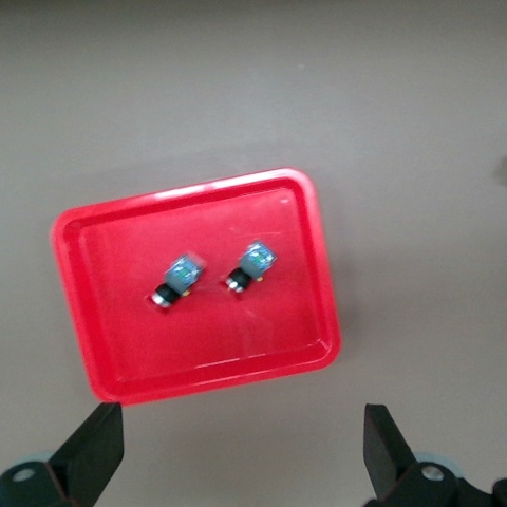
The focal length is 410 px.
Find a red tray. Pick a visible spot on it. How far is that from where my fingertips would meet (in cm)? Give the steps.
Where the fingertips would meet: pixel (244, 413), depth ≈ 16.4 cm
Red tray: pixel (219, 338), depth ≈ 55.5 cm
Forward = object depth - fingertip depth = 55.5 - 16.4 = 39.1 cm
Right of the fingertips ≈ -5.9 cm
Down from the fingertips ≈ 4.7 cm
Total distance = √(forward² + right² + down²) = √(39.1² + (-5.9)² + 4.7²) = 39.8 cm
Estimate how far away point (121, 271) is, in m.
0.540
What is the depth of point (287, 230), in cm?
54.0
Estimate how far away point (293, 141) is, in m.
0.526
